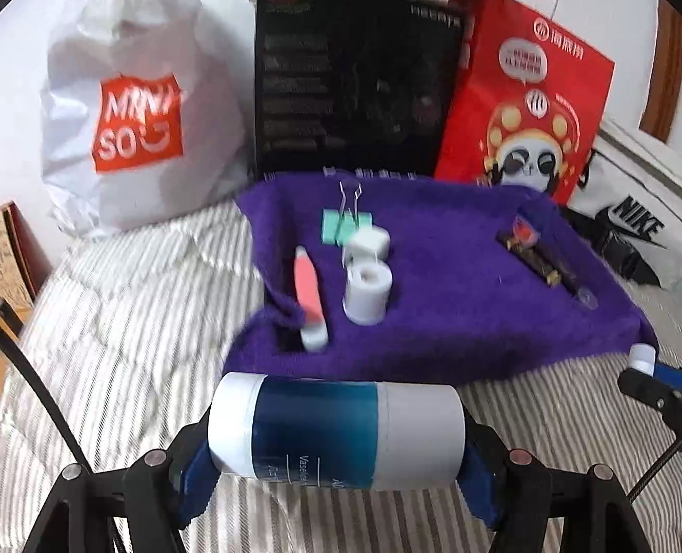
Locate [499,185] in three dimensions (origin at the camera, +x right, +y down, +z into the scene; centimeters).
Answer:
(19.4, -11.7, 34.3)

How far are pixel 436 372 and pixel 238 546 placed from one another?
13.6 cm

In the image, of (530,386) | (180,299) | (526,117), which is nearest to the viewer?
(530,386)

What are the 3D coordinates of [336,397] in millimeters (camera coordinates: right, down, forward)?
(-1, 36, 88)

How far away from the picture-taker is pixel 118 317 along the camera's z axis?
19.7 cm

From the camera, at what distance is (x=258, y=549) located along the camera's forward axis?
10.3 cm

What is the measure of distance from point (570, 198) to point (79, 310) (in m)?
0.617

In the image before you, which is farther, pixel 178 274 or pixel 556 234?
pixel 556 234

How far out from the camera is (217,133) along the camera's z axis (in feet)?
0.851

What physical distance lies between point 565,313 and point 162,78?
387mm

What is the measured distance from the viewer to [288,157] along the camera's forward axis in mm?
320

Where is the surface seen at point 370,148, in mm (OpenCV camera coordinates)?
(33, -142, 326)

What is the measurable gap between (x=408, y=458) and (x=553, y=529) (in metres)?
0.142

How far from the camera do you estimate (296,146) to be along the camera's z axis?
1.026 ft

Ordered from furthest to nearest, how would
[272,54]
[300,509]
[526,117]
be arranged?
[526,117] > [272,54] > [300,509]

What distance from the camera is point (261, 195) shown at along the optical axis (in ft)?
0.866

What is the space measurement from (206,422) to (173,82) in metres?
0.233

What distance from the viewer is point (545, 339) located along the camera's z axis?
0.166m

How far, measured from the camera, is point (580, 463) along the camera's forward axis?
135 millimetres

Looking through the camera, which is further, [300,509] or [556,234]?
[556,234]

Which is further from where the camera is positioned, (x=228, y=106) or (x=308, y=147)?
(x=308, y=147)

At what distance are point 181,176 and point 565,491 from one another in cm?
32.5

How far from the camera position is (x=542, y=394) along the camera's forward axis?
0.176 metres
